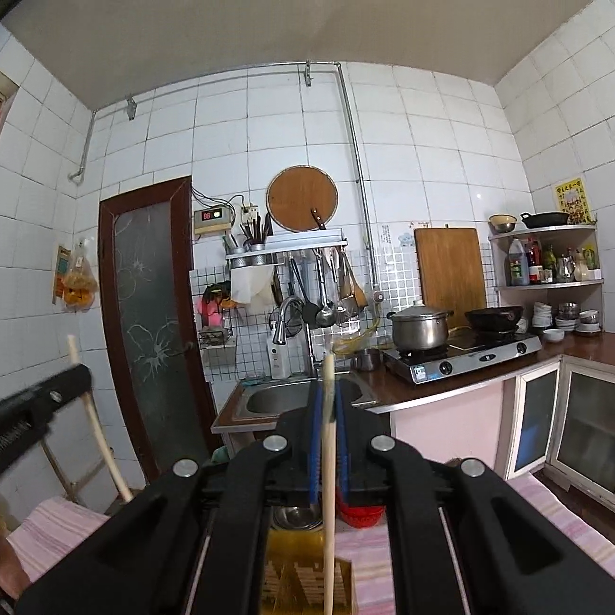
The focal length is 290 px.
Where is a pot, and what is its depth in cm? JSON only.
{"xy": [418, 327], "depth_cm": 112.8}
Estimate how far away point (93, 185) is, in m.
1.29
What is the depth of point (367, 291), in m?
1.48
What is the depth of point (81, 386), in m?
0.13
